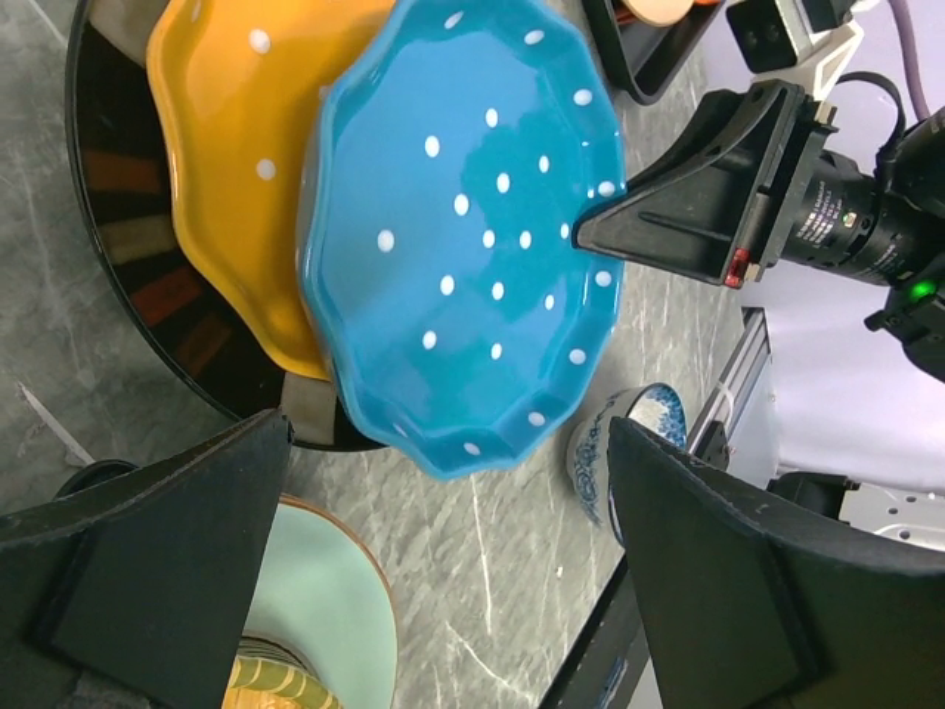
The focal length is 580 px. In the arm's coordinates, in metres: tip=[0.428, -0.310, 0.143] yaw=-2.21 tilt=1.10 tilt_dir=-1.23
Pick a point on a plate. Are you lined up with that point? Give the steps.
Plate: at (464, 318)
Going straight down, the gripper lands at: (269, 397)
Offset right in the image ≈ 0.080 m
Offset up in the image ≈ 0.030 m
Image right, in the arm's axes = (cos(yaw), sin(yaw)) = (cos(-2.21), sin(-2.21)) = (-0.597, -0.803)
Image up, in the arm's axes = (-sin(yaw), cos(yaw)) = (0.803, -0.597)
Move = offset right × image right + offset up × image up = 0.080 × (-0.597, -0.803) + 0.030 × (0.803, -0.597) = (-0.024, -0.082) m
New position = tip + move = (0.428, -0.310) + (-0.024, -0.082) = (0.404, -0.392) m
Length of the move = √((-0.024)² + (-0.082)²) = 0.085 m
Lined up (within 0.02 m)? 0.085 ≥ 0.02, so no
